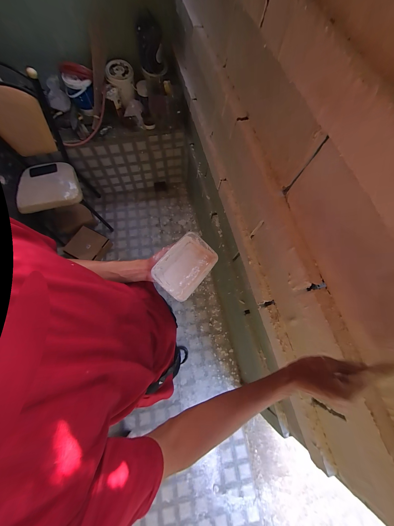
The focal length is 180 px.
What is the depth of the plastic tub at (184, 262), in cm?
50.2
